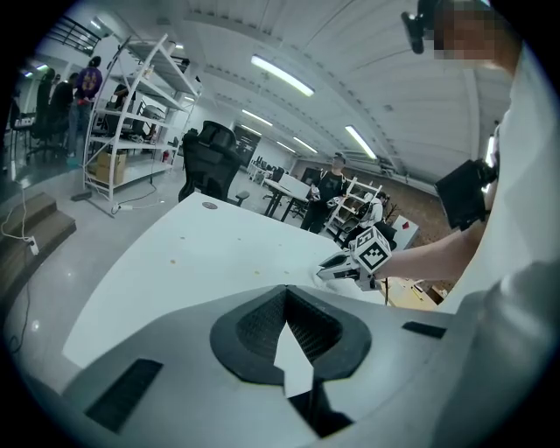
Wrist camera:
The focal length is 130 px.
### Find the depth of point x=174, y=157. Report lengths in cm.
245.1 cm.

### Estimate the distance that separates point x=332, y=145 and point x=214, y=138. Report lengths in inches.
178.1 in.

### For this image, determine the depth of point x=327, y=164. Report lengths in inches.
191.5 in.

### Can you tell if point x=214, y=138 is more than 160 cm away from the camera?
No.

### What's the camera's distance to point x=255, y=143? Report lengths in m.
5.097 m.

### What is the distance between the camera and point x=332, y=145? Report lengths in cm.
408.9 cm.

